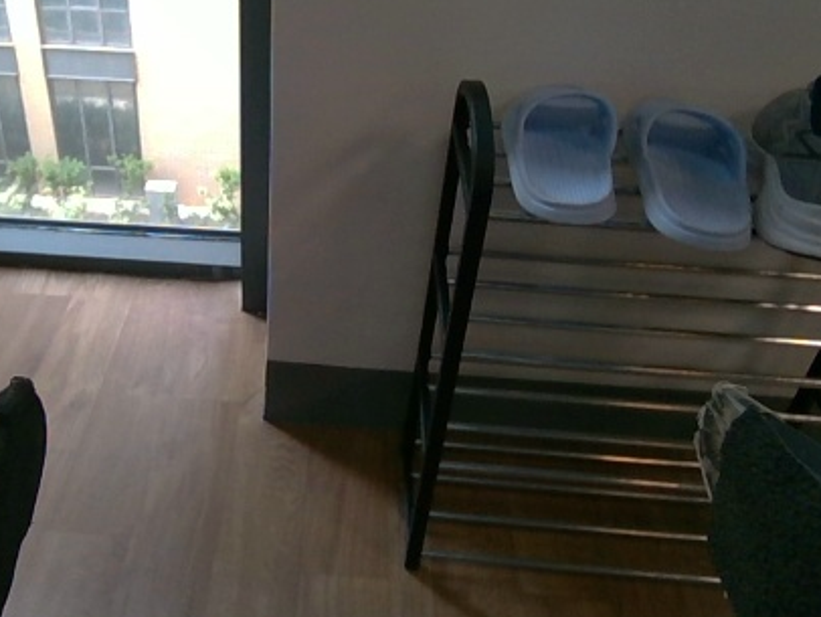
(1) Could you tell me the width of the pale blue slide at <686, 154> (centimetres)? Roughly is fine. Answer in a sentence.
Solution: Measured across, the pale blue slide at <686, 154> comes to 9 centimetres.
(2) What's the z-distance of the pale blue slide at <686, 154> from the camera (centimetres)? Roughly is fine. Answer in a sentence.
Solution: Measured from the camera, the pale blue slide at <686, 154> is 72 centimetres away.
